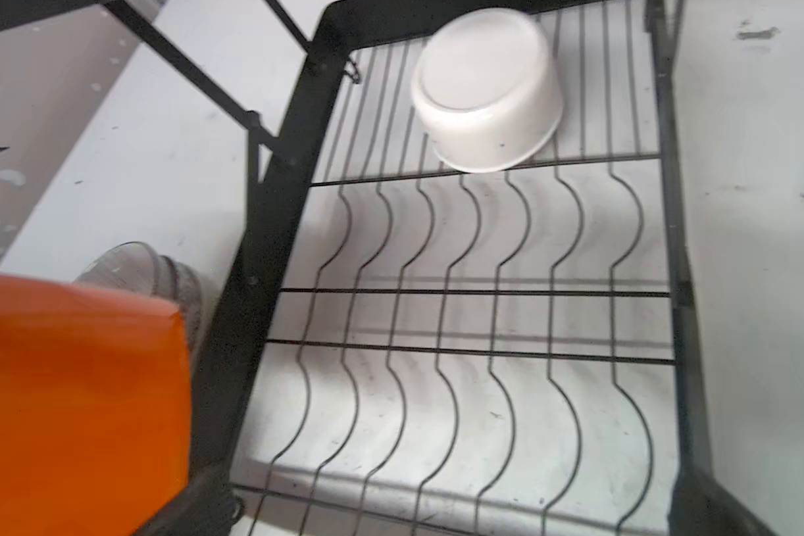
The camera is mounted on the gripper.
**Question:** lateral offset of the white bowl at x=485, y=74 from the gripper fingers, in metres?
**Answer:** Approximately 0.027m to the right.

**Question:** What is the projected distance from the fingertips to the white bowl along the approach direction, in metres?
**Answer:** 0.249m more.

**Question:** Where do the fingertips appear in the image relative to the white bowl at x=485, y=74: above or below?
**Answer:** The fingertips appear below the white bowl at x=485, y=74 in the image.

